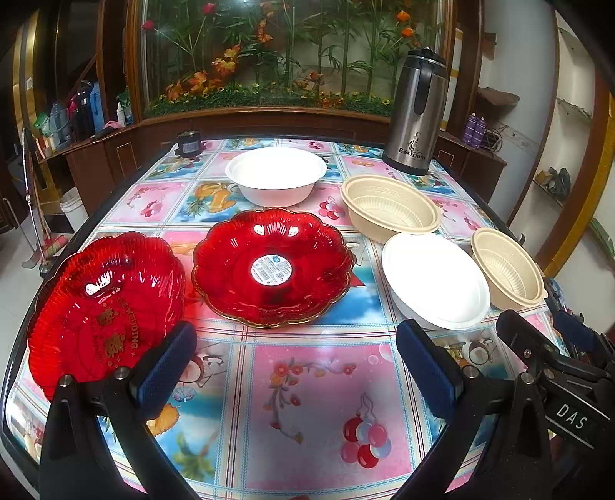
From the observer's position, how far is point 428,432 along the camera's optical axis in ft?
0.42

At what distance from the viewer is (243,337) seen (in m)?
0.20

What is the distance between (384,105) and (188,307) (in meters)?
1.42

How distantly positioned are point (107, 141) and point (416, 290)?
158.3 cm

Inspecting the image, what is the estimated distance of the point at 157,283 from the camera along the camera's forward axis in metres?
0.21

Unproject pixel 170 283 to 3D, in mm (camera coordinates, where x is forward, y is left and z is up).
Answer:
(193, 113, -29)

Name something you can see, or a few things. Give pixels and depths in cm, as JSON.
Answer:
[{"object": "white bowl", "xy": [433, 280], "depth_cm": 25.8}, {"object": "small dark jar", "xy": [188, 143], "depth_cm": 47.6}, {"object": "table", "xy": [319, 404], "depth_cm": 15.7}, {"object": "steel thermos jug", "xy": [417, 111], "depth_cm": 38.1}, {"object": "white sticker", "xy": [272, 269], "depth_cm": 25.7}]

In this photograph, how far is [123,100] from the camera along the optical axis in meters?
0.91

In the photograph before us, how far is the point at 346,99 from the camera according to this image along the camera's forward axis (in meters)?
1.10

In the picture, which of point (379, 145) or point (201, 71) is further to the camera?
point (201, 71)

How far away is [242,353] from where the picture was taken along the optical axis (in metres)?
0.19

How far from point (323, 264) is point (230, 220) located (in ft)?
0.39

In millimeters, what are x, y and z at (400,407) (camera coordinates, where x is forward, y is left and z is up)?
(150, -87, -128)

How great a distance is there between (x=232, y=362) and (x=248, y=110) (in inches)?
48.33

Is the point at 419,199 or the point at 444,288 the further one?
the point at 419,199

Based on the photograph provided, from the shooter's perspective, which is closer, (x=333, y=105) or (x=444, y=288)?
(x=444, y=288)

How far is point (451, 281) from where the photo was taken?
0.24 m

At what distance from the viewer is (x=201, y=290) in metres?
0.20
